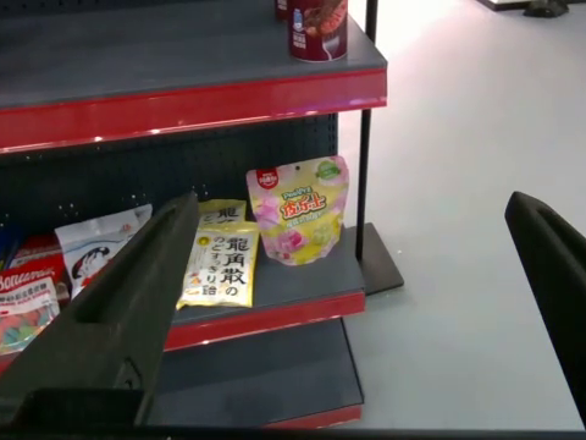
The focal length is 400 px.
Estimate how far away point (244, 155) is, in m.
0.832
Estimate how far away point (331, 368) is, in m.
1.088
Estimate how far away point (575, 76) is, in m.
2.335
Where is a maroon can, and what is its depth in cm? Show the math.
Location: (325, 25)
Edges: (289, 31), (347, 31)
Size in pixels = 347 - 289 = 58 px
Real size ~ 5.9 cm
Depth = focal length * real size / size in pixels = 400 * 5.9 / 58 = 40.7 cm
